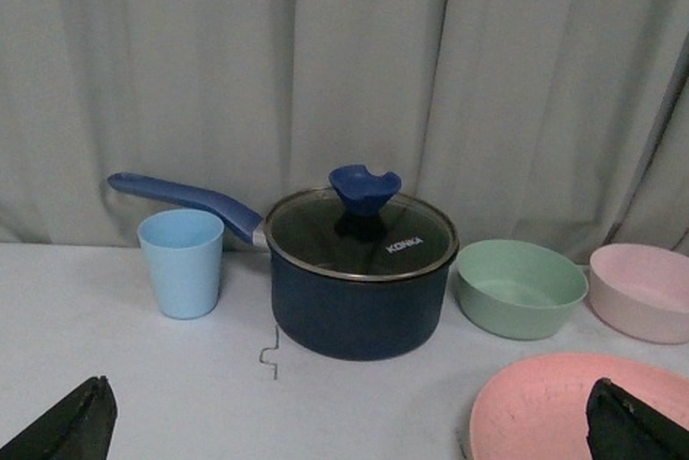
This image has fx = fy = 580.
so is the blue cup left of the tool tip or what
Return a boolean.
True
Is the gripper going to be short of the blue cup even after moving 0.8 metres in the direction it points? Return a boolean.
False
